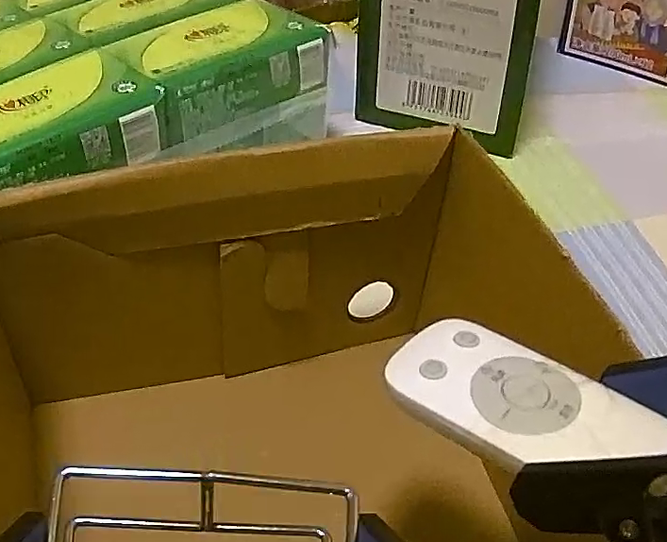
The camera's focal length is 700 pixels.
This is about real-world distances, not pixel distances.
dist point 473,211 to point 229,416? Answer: 0.149m
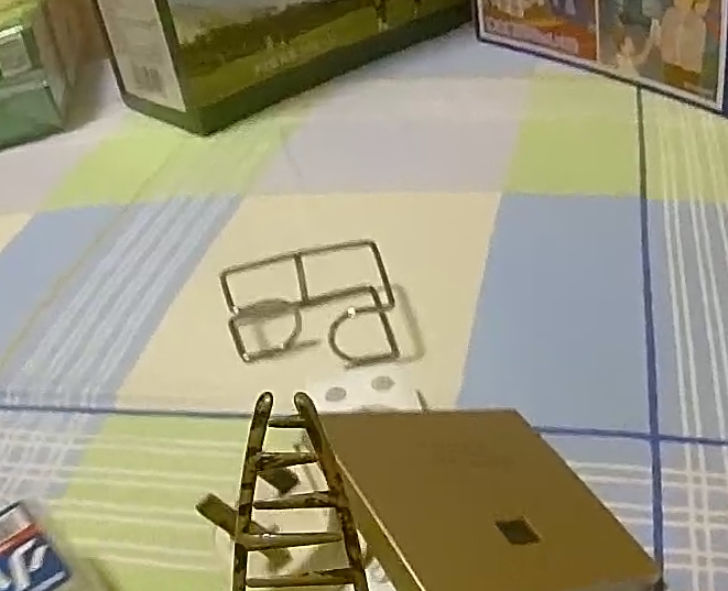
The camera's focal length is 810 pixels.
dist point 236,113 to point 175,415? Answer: 0.291m
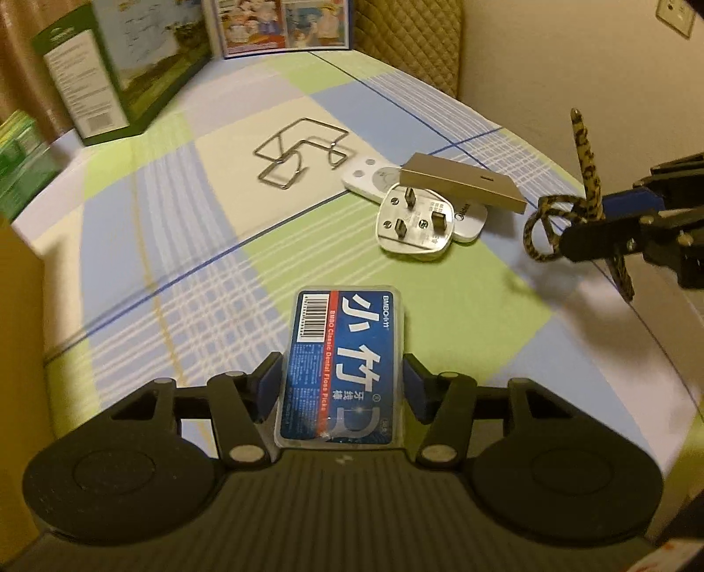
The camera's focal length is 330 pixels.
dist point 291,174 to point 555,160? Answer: 0.762m
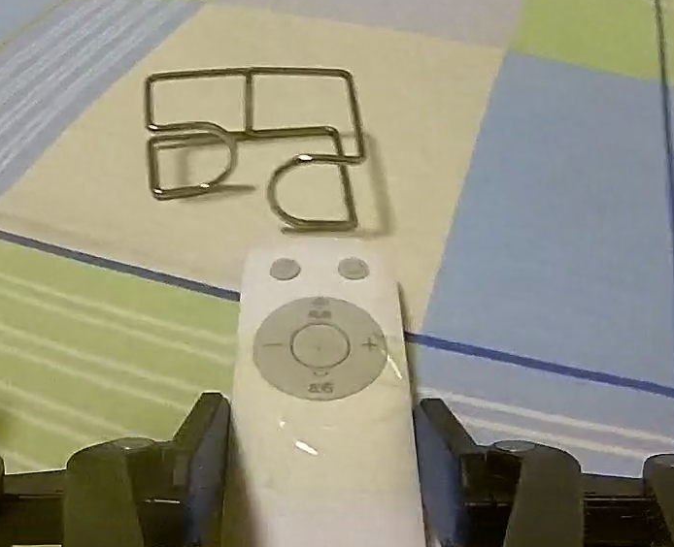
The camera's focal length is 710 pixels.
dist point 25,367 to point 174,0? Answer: 0.224m
